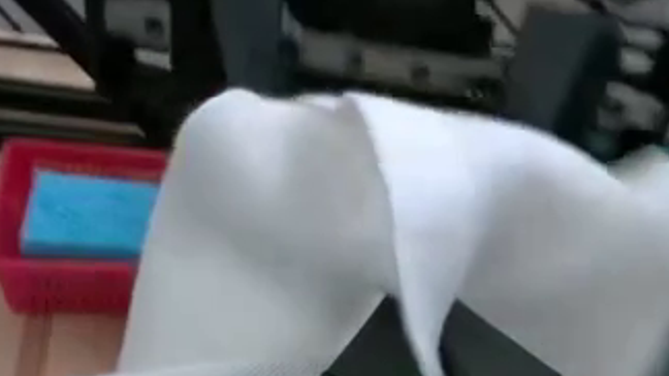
Along the camera's viewing axis, the spot at pixel [436, 346] is 3.4 in out.
Of the spot at pixel [389, 308] and the spot at pixel [190, 203], the one farther from the camera is the spot at pixel [190, 203].
The distance from the spot at pixel [438, 29] to the spot at pixel [436, 346] is 5.4 in.
Comparing the spot at pixel [438, 29] with the spot at pixel [316, 319], the object at greater depth is the spot at pixel [438, 29].
Looking at the spot at pixel [331, 366] and the spot at pixel [259, 29], the one further back is the spot at pixel [259, 29].
